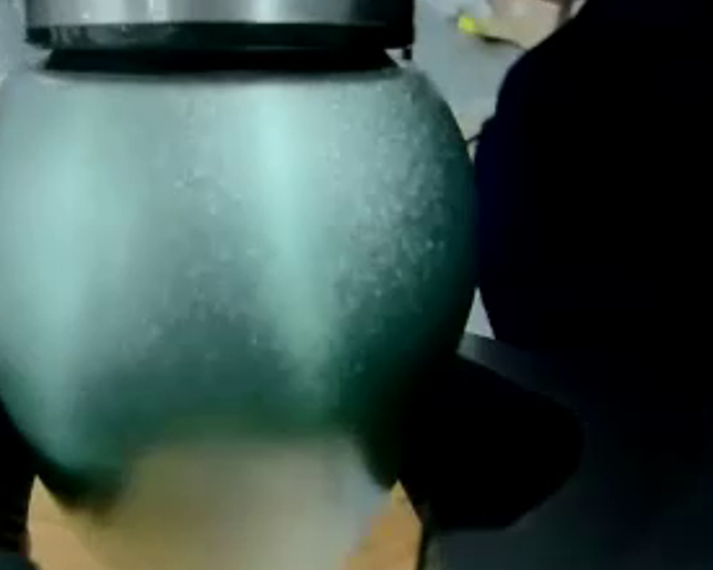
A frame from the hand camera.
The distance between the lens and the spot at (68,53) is 34 mm.
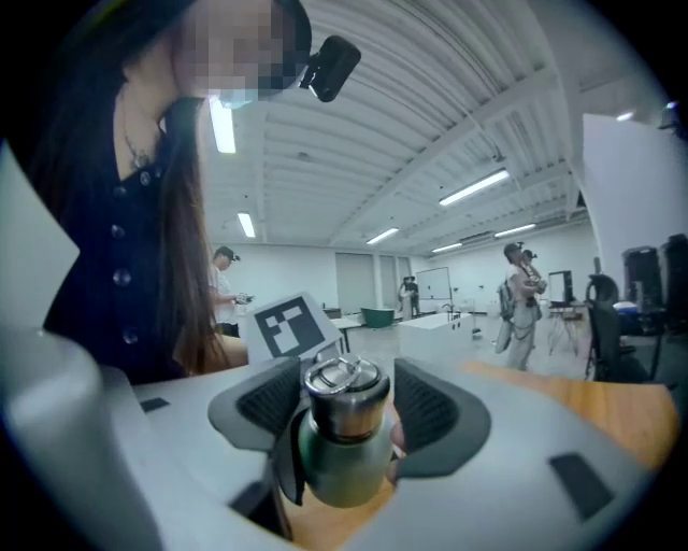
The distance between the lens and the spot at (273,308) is 151 mm.
